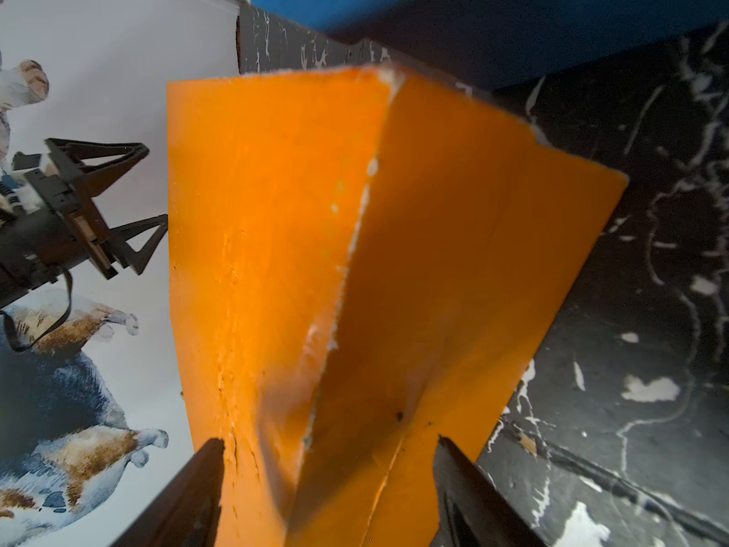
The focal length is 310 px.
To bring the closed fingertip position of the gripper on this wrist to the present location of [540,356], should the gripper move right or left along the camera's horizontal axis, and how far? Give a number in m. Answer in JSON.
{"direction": "right", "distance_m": 0.085}

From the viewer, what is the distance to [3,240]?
0.214 metres

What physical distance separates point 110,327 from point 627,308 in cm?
56.8

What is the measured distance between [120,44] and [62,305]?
357 millimetres

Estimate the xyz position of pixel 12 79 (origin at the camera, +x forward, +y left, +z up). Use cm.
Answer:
(34.6, 45.3, 23.4)

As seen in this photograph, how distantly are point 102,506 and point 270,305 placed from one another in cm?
61.8

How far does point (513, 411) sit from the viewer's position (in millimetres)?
149

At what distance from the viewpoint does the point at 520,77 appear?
13.8cm

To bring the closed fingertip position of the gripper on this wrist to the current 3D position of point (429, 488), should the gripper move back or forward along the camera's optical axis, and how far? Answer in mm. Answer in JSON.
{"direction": "forward", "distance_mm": 35}

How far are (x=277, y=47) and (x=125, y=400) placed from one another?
0.523 m

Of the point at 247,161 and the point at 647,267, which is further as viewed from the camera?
the point at 647,267

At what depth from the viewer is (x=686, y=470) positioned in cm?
10.8

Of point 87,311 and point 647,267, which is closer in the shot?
point 647,267

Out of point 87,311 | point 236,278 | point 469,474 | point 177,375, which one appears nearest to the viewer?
point 469,474

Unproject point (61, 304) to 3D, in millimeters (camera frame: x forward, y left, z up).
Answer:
(386, 430, -40)

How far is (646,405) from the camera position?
0.377 ft

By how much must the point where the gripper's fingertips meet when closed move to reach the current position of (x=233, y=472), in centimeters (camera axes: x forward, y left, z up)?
(2.4, 4.3, -2.4)

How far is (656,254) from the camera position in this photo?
4.46 inches

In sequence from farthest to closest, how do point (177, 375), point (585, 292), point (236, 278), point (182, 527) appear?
1. point (177, 375)
2. point (585, 292)
3. point (236, 278)
4. point (182, 527)

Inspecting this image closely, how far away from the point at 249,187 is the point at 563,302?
12.8 centimetres

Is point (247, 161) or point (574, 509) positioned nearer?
point (247, 161)

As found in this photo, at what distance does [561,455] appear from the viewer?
5.32 inches

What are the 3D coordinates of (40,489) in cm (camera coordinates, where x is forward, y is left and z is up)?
(38.5, 46.6, -29.1)

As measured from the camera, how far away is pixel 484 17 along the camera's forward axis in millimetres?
101

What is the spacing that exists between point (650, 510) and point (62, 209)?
394 millimetres

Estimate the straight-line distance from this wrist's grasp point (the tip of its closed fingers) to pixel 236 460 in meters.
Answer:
0.049

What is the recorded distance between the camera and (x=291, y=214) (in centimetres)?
7.0
